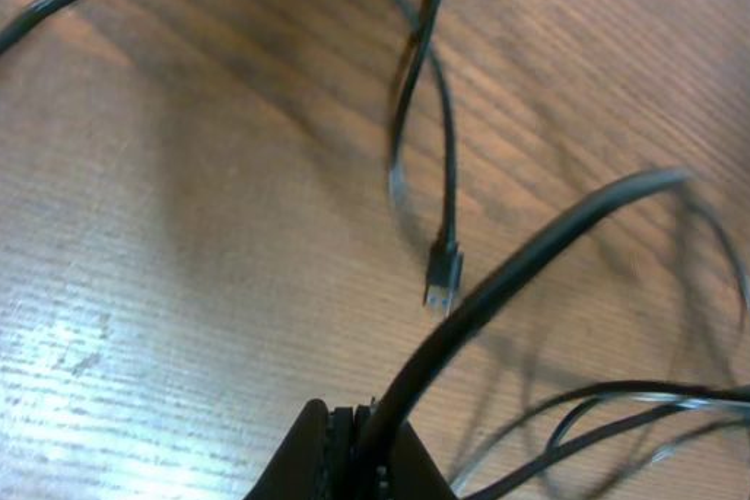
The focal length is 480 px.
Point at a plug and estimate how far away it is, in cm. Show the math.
Location: (444, 266)
Opposite edges: (438, 310), (448, 242)
Apparent size = √((448 - 438)² + (310 - 242)²) = 69 px
True size ≈ 3.3 cm
Depth = focal length · true size / apparent size = 480 · 3.3 / 69 = 23.0 cm
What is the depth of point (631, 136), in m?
0.26
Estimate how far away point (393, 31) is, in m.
0.20
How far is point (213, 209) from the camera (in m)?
0.18
